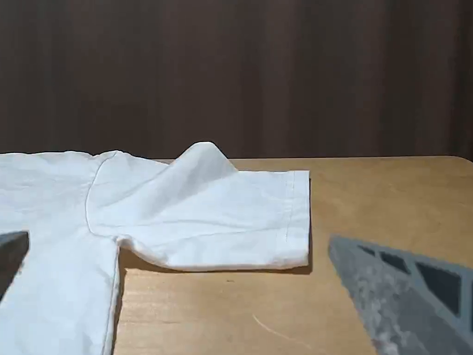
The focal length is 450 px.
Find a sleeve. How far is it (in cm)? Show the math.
Position in the image: (191, 213)
Endpoints: (85, 207), (308, 204)
Span in pixels = √((308 − 85)² + (207 − 204)²) = 223 px
Physical span ≈ 17.6 cm
Depth = focal length × physical span / span in pixels = 450 × 17.6 / 223 = 35.5 cm
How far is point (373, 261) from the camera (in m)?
0.090
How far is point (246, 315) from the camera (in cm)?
23.2
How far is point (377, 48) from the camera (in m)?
0.998
